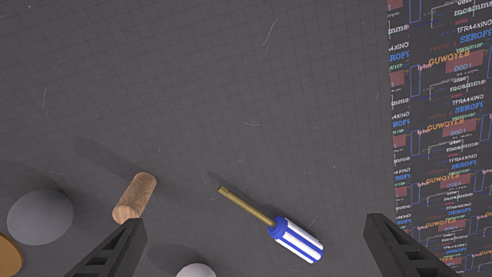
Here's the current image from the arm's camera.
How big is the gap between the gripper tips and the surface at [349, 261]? Around 309 mm to the surface at [349, 261].
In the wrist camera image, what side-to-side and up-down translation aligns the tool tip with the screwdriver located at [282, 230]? That's 36 mm to the right and 145 mm down.
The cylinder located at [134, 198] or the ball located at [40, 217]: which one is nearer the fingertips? It's the cylinder that's closer.
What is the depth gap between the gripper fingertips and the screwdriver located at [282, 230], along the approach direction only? 145 mm along the approach axis.
